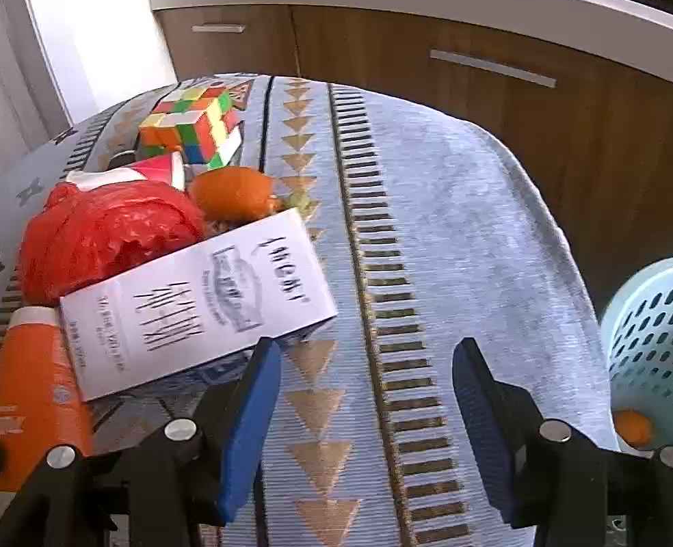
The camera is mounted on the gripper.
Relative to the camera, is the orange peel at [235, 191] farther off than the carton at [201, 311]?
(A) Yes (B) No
(A)
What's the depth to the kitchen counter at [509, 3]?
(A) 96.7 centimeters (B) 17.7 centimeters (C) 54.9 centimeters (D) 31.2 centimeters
(D)
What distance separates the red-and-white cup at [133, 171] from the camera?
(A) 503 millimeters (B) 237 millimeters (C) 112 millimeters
(B)
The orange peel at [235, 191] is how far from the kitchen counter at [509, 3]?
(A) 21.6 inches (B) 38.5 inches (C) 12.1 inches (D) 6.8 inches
(C)
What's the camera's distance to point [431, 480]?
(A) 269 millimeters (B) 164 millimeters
(B)
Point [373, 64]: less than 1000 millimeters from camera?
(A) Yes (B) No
(A)
